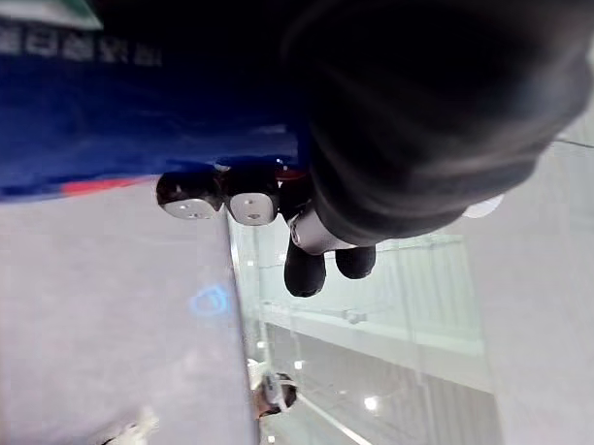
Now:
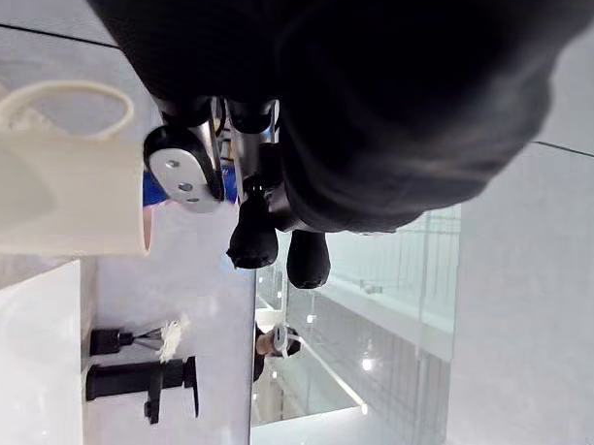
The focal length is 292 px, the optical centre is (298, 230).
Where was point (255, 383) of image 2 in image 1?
out of view
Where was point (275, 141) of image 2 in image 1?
moved
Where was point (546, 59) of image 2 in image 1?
on the gripper
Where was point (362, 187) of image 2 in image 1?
on the gripper
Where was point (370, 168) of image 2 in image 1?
on the gripper
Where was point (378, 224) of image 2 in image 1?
on the gripper
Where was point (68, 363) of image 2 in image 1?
out of view
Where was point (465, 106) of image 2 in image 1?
on the gripper
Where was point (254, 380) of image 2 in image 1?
out of view
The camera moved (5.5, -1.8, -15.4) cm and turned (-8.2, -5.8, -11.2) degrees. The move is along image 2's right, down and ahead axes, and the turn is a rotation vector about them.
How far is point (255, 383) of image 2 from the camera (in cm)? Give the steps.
Match in image 1: out of view, so can't triangulate
Depth ≈ 60.9 cm
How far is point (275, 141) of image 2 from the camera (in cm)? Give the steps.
Match in image 1: it moved, so can't triangulate
Depth ≈ 10.7 cm
